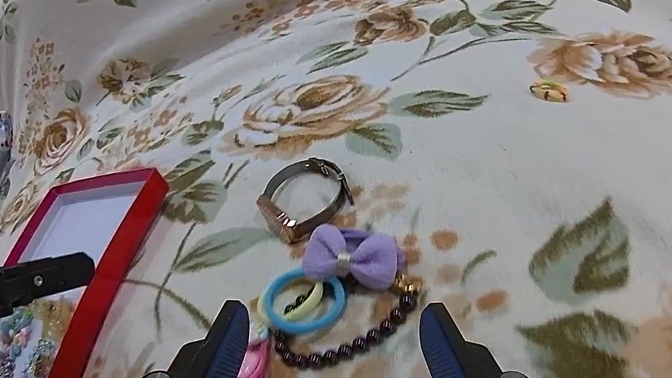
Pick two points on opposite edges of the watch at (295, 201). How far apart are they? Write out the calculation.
Physical span ≈ 6.0 cm
Edge pixels: (267, 221), (341, 170)
Apparent span = √((341 − 267)² + (221 − 170)²) = 90 px
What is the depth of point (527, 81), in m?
0.253
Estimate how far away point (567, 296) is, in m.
0.144
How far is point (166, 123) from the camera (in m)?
0.444
